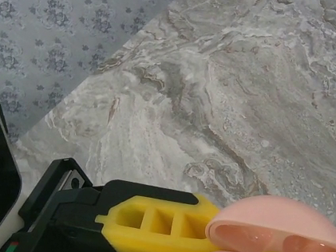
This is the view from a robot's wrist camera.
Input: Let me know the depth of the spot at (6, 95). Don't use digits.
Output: six hundred four millimetres
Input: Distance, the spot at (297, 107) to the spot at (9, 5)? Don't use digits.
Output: four hundred seventy-five millimetres
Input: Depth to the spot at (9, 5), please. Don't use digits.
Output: five hundred thirty-nine millimetres
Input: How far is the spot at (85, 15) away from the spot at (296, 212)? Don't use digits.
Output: six hundred five millimetres
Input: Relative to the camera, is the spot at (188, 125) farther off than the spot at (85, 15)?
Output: no
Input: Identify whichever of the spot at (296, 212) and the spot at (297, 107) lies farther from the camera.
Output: the spot at (297, 107)
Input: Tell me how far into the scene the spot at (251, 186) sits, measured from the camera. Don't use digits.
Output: three hundred sixty-seven millimetres
